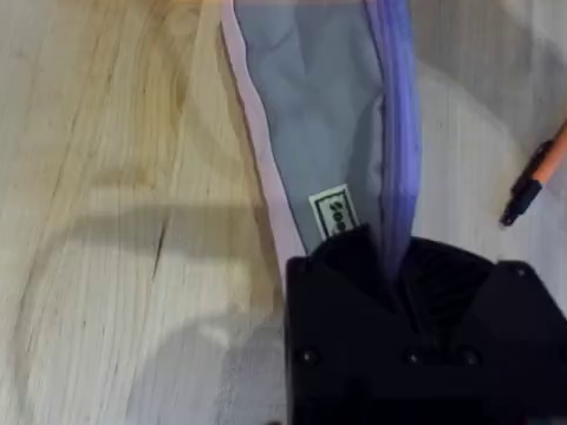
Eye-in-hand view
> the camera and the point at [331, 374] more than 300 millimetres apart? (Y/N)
N
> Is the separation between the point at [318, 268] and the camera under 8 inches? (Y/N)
Y
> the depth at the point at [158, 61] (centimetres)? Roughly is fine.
27 centimetres
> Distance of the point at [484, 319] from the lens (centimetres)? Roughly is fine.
11 centimetres
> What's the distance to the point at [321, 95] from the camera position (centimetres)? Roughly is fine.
22 centimetres
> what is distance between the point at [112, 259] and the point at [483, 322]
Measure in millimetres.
203 millimetres
